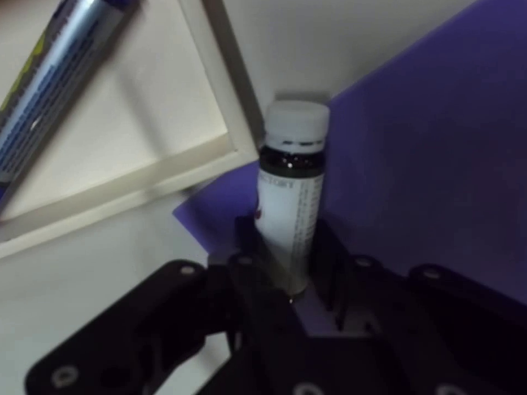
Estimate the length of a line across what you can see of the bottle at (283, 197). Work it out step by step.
Real size ~ 2.2 cm
Edges: (258, 195), (319, 200)
Size in pixels = sqrt((319 - 258)**2 + (200 - 195)**2) = 61 px
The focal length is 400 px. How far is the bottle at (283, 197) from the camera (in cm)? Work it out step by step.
Distance = focal length * real size / size in pixels = 400 * 2.2 / 61 = 14.4 cm
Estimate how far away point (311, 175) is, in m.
0.14
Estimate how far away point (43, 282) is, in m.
0.21
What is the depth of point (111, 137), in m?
0.17
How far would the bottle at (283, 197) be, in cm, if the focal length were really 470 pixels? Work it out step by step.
Distance = focal length * real size / size in pixels = 470 * 2.2 / 61 = 17.0 cm
